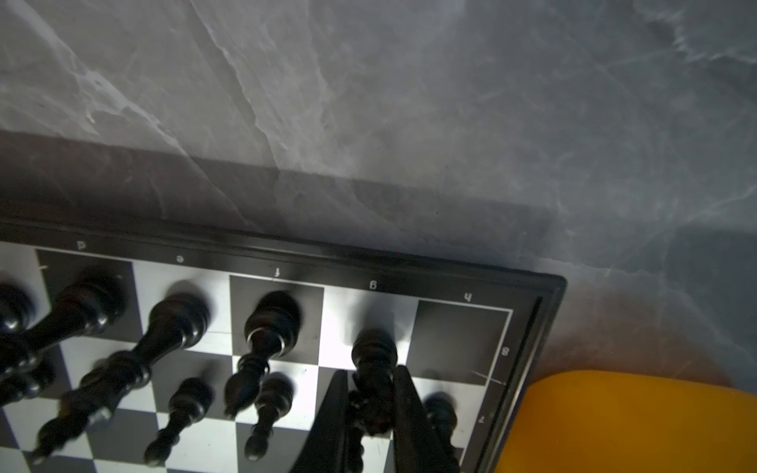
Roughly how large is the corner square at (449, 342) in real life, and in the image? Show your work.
Actual span ≈ 3.5 cm
Edge pixels: (412, 337), (497, 349)
Span in pixels = √((497 - 412)² + (349 - 337)²) = 86 px
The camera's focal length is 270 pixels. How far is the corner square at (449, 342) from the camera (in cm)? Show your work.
Distance = focal length · actual span / span in pixels = 270 · 3.5 / 86 = 11.0 cm
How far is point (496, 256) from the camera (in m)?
0.116
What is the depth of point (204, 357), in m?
0.110
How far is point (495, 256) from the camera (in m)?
0.116
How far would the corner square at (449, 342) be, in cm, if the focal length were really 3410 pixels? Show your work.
Distance = focal length · actual span / span in pixels = 3410 · 3.5 / 86 = 138.8 cm
